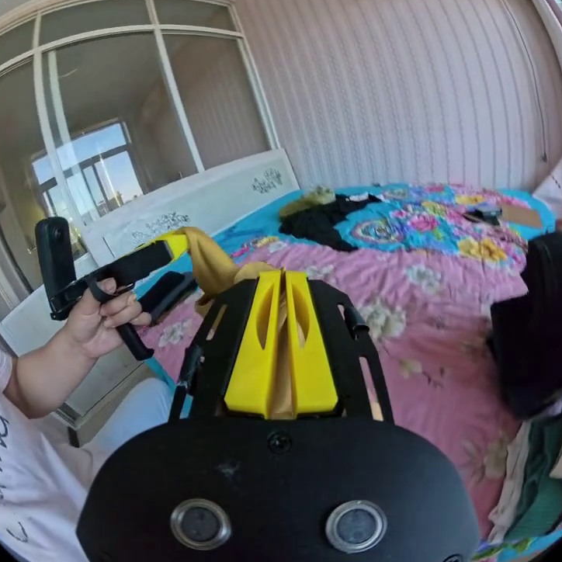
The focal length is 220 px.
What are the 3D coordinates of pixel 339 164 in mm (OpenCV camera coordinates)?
(620, -1224, 2057)

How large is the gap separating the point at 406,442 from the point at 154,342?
112.4cm

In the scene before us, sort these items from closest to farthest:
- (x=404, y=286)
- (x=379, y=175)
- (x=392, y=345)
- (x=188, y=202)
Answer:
(x=392, y=345) → (x=404, y=286) → (x=188, y=202) → (x=379, y=175)

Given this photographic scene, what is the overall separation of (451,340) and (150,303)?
132.9 cm

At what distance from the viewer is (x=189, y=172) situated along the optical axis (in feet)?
5.504

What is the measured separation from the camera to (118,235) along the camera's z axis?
1.226 meters

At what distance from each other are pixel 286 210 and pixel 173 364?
138.5 centimetres

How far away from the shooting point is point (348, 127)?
1.757m

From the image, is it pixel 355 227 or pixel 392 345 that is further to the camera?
pixel 355 227

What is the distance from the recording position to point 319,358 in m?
0.073

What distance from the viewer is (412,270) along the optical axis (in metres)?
0.824

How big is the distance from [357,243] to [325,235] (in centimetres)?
23.6

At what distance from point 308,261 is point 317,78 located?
194.0cm

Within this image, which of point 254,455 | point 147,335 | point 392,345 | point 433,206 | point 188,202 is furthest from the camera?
point 188,202

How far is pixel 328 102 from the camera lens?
5.543 feet

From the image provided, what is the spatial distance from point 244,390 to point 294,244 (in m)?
1.266

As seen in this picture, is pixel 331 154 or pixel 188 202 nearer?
pixel 188 202

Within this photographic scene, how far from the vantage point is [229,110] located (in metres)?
2.032

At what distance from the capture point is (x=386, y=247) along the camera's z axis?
3.380 feet

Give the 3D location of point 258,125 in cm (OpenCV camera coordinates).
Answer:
(-25.2, -175.3, 209.0)

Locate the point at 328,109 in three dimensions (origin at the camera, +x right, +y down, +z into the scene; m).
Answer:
(0.477, -1.697, 1.734)

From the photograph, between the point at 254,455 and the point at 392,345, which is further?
the point at 392,345

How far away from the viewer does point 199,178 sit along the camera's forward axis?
1.615m
